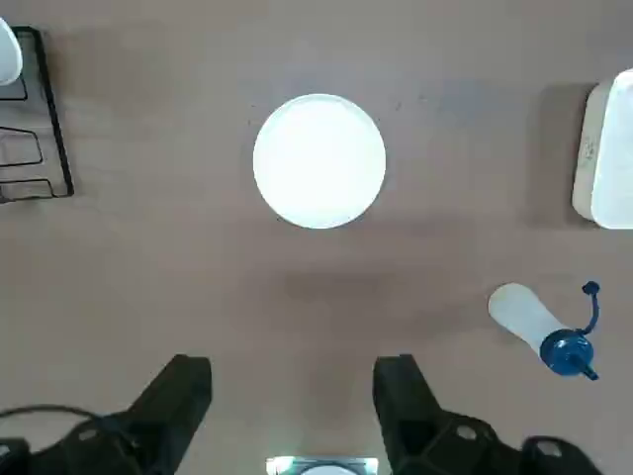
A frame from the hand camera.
the bottle at x=564, y=348 depth (from camera) (centimetres) = 43
width across the round plate at x=319, y=162 (centimetres) = 18
range the bottle at x=564, y=348 to the round plate at x=319, y=162 (centimetres) = 38
distance from camera to the round plate at x=319, y=162 (centimetres) = 55
